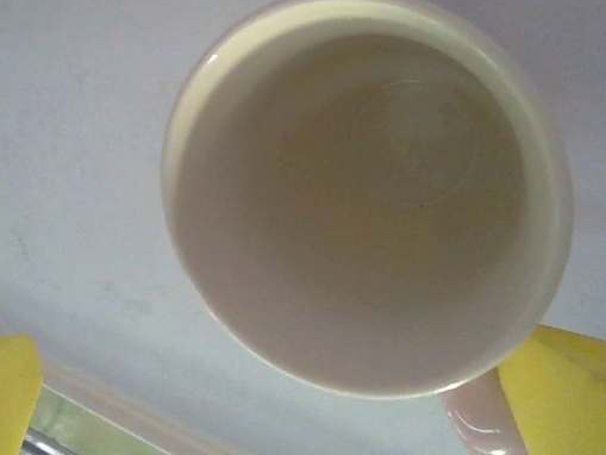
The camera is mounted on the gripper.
Question: If I rotate the picture 270 degrees clockwise, is the gripper above or below the cup?
Answer: Below

Question: If you had to point to where the white tray seen at (79,31) isn't, would you point left or right of centre?
Answer: Right

